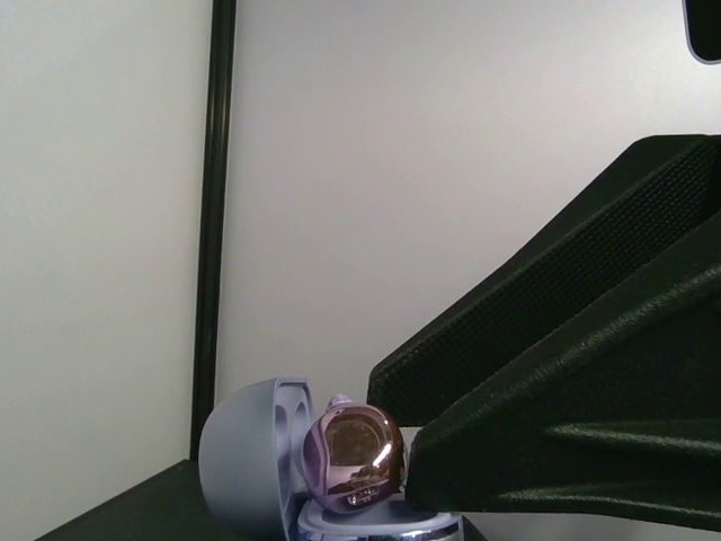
1. Which one is deeper in the image, point (49, 132) or point (310, 55)?
A: point (49, 132) B: point (310, 55)
B: point (310, 55)
2. Please tell me the depth of point (327, 258) as seen from the camera.
A: 31.6 inches B: 60.5 inches
A: 31.6 inches
3. Please give distance of point (49, 132) from point (330, 491).
A: 27.3 inches B: 45.2 inches
A: 27.3 inches
